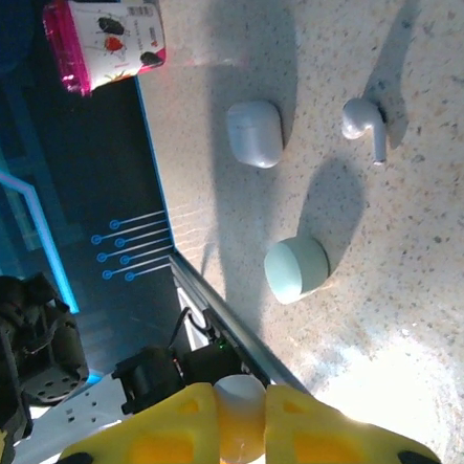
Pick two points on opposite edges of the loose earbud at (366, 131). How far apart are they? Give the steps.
True span ≈ 2.1 cm
Edge pixels: (341, 131), (387, 131)
Apparent span = 387 - 341 = 46 px
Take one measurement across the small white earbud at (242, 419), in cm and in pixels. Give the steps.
True span ≈ 1.8 cm
Edge pixels: (238, 375), (246, 463)
Apparent span = √((246 - 238)² + (463 - 375)²) = 88 px
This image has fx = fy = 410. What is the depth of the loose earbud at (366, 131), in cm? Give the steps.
Distance from the camera = focal length × true span / apparent span = 410 × 2.1 / 46 = 18.7 cm
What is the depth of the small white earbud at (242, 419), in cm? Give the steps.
Distance from the camera = focal length × true span / apparent span = 410 × 1.8 / 88 = 8.4 cm
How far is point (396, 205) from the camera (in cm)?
20.0
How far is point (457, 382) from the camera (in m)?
0.197
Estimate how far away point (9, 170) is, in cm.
66.0
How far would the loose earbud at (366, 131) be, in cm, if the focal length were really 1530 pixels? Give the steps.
Distance from the camera = focal length × true span / apparent span = 1530 × 2.1 / 46 = 69.8 cm
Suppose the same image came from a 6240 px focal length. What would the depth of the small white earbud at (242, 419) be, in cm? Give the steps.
Distance from the camera = focal length × true span / apparent span = 6240 × 1.8 / 88 = 127.6 cm
